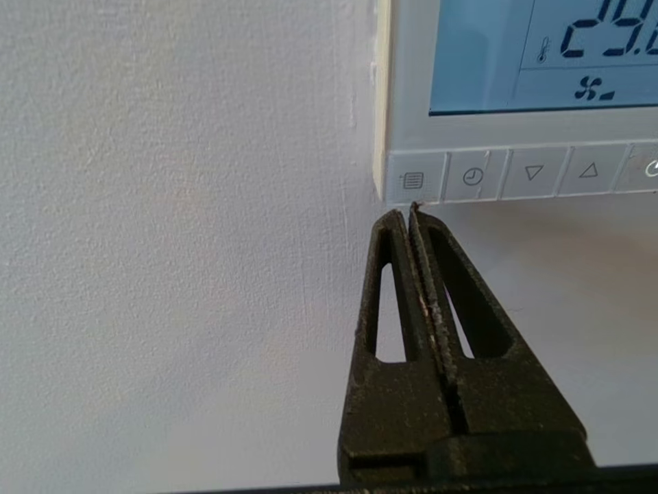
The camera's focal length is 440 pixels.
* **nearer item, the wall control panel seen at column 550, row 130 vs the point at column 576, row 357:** the wall control panel seen at column 550, row 130
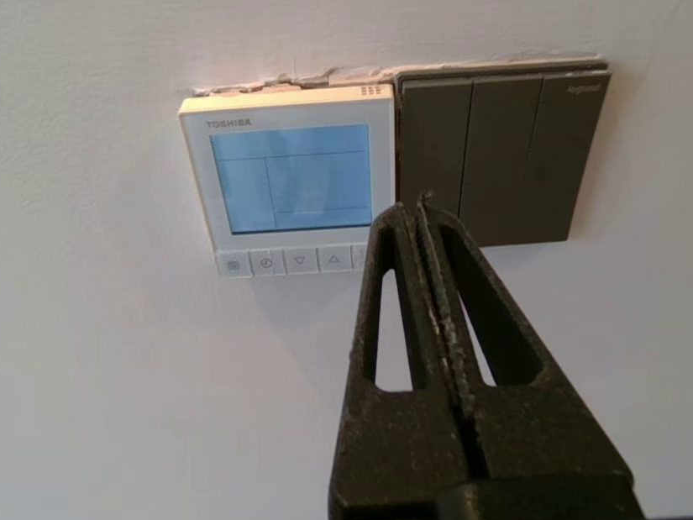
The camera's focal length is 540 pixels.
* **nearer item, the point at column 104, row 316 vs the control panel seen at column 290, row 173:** the control panel seen at column 290, row 173
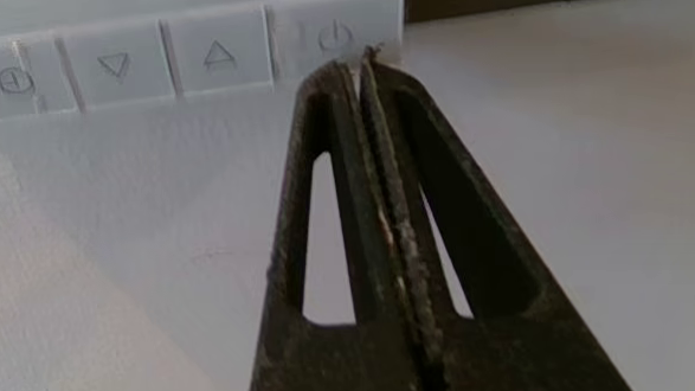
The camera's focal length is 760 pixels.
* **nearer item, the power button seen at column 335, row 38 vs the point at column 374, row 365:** the point at column 374, row 365
